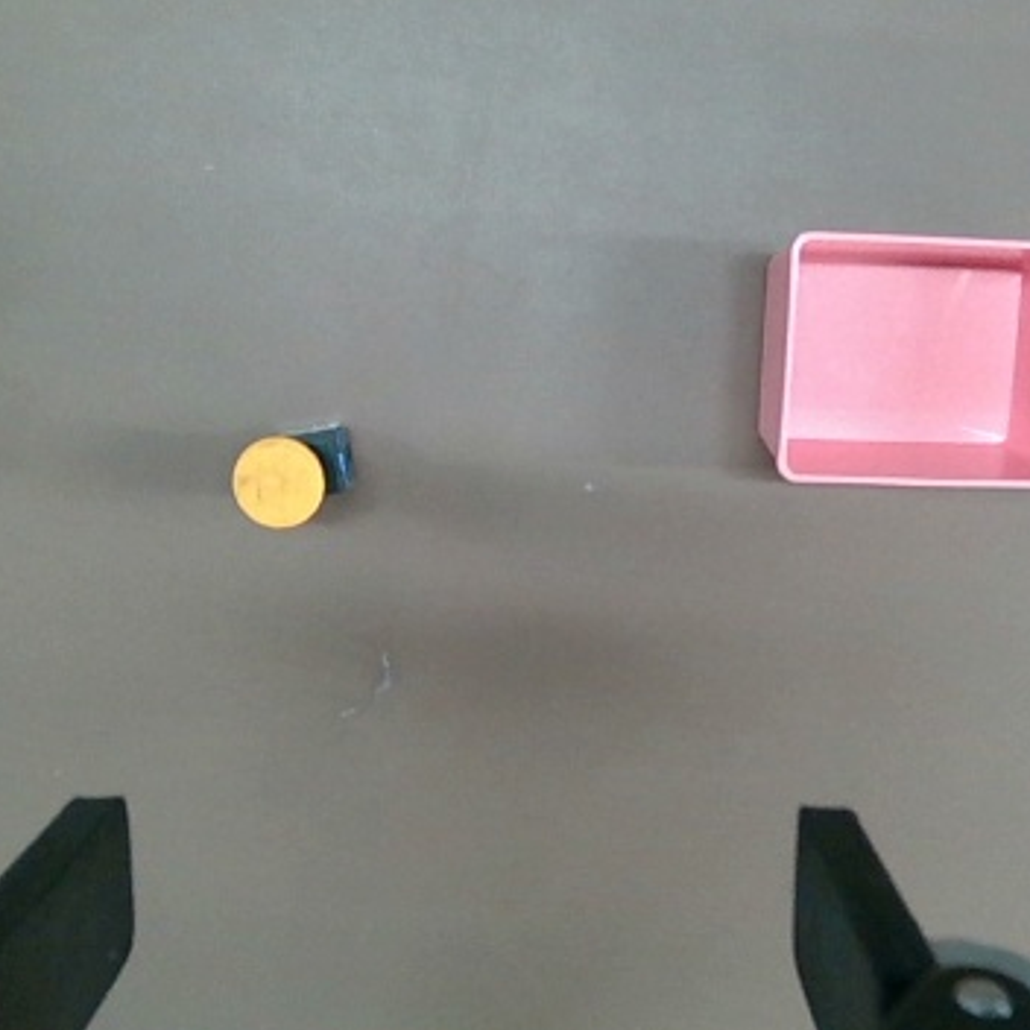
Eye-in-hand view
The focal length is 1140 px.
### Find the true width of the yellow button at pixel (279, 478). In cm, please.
4.0 centimetres.

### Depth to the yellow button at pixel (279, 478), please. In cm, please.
47.9 centimetres.

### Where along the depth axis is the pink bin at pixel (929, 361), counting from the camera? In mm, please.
566 millimetres.

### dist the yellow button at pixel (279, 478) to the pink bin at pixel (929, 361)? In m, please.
0.321 metres.

